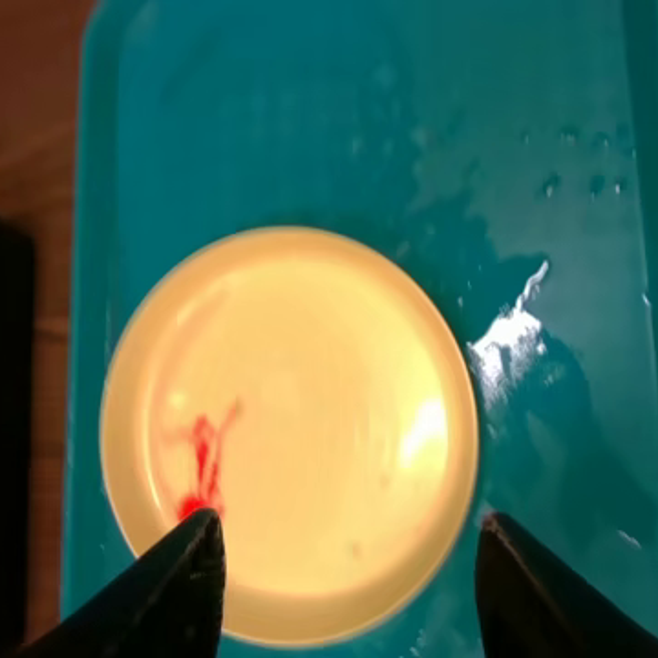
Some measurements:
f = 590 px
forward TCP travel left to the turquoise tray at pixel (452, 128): 0.225 m
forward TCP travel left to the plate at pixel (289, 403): 0.176 m
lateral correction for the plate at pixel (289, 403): left
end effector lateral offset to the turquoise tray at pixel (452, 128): right: 0.049 m
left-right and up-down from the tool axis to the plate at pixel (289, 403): left: 0.029 m / down: 0.083 m
